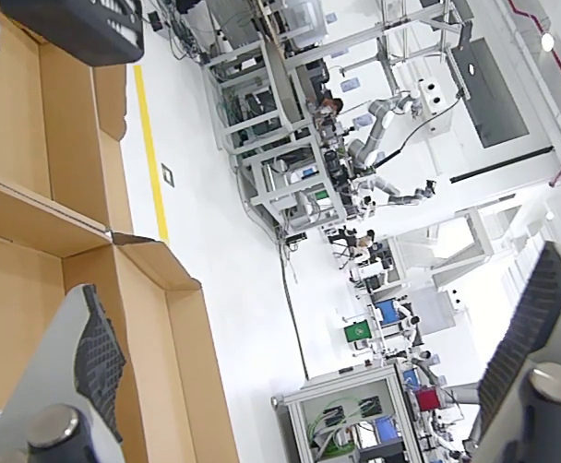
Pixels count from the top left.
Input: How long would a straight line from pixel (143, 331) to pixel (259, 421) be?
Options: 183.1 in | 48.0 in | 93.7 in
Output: 93.7 in
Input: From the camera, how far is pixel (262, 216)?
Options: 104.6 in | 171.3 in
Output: 171.3 in
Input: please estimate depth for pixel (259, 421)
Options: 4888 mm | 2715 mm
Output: 2715 mm
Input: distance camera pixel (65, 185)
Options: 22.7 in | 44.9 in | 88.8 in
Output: 22.7 in
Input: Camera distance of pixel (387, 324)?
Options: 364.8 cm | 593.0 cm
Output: 593.0 cm
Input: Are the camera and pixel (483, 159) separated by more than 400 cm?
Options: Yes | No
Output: Yes
